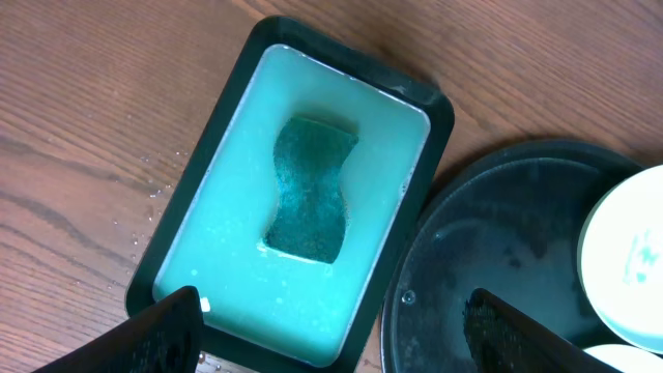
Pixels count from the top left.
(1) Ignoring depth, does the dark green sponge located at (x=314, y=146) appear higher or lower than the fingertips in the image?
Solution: higher
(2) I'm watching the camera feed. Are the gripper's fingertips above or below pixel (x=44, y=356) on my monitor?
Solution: above
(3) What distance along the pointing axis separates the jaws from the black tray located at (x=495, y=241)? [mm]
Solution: 202
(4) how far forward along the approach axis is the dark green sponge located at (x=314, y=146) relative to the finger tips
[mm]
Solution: 199
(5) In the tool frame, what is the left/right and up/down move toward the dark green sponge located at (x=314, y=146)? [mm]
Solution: 16 to the left, then 22 down
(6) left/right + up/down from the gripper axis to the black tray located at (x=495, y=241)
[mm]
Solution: 159 to the right, then 121 down
